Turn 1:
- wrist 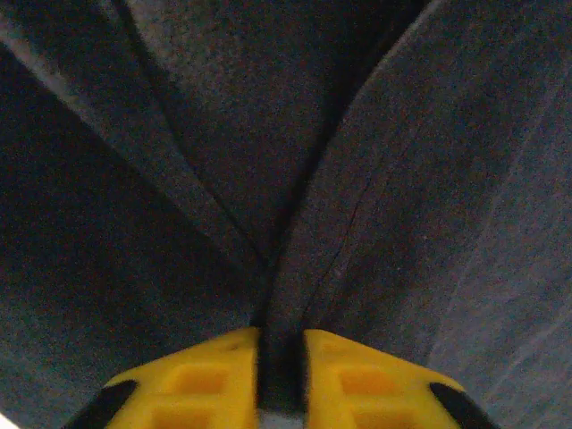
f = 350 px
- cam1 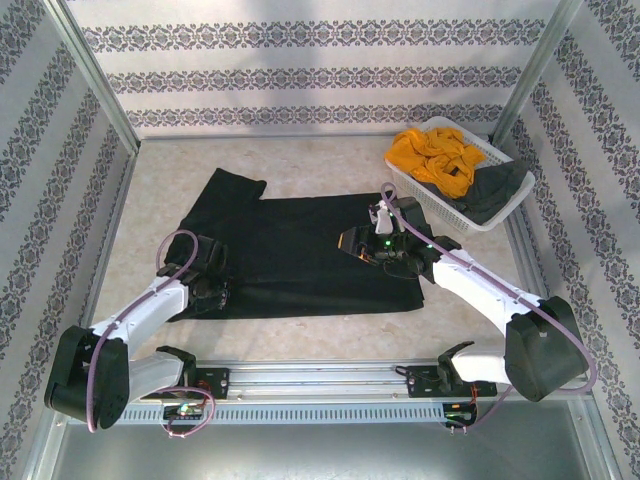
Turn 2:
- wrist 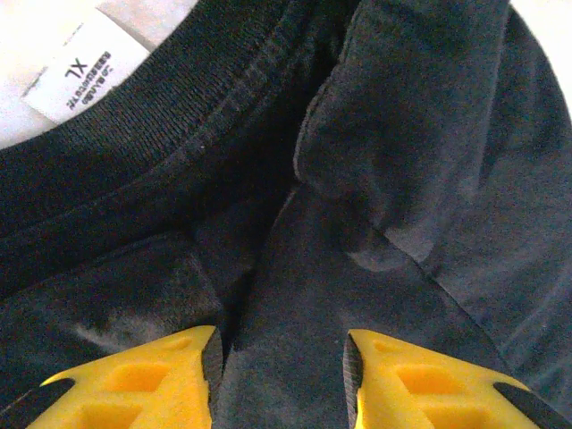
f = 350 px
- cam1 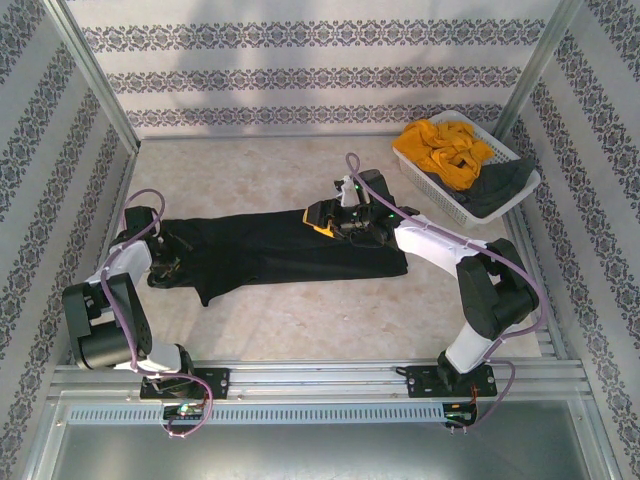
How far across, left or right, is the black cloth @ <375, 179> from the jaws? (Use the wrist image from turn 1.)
0.027 m right

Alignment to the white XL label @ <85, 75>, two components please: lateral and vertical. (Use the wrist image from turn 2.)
0.053 m left, 0.065 m up

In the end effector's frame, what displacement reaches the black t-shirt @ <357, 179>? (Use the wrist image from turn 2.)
0.024 m right, 0.033 m up, 0.038 m forward

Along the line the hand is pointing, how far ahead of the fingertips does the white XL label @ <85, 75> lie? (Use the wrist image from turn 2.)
0.031 m

